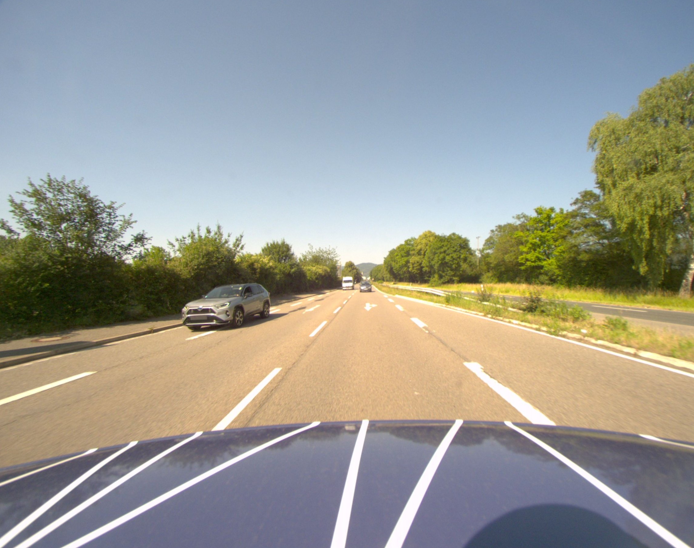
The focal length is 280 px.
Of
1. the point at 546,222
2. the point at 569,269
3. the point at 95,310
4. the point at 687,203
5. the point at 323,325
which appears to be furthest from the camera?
the point at 546,222

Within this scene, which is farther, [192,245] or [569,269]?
[569,269]

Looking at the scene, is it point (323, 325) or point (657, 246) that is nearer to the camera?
point (323, 325)

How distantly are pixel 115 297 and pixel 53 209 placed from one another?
381 cm

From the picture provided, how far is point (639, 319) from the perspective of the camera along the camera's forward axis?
11.2 meters

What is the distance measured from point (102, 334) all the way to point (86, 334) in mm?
443

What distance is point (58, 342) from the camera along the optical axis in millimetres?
9076

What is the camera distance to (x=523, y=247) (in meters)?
39.9

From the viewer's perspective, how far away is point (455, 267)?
62356 millimetres

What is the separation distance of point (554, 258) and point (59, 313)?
163 feet

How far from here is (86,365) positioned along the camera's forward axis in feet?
22.8

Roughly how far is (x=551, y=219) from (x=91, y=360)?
49.7 metres

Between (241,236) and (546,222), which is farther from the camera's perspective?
(546,222)

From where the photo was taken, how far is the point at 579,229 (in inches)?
1225

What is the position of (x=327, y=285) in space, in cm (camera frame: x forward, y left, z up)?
(5559, 349, -227)

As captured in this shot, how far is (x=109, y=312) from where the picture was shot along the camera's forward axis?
1232 cm

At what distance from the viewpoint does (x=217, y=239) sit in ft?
63.7

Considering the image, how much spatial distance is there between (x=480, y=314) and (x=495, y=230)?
56.4 meters

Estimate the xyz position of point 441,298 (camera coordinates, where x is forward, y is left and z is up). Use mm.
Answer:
(17575, -6201, -1610)

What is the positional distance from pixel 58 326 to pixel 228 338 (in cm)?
627

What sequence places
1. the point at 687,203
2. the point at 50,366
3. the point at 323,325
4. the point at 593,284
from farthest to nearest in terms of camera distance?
the point at 593,284 → the point at 687,203 → the point at 323,325 → the point at 50,366

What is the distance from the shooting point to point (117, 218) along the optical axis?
39.8ft

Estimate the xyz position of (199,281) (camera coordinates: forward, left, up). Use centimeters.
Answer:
(1763, 892, -48)
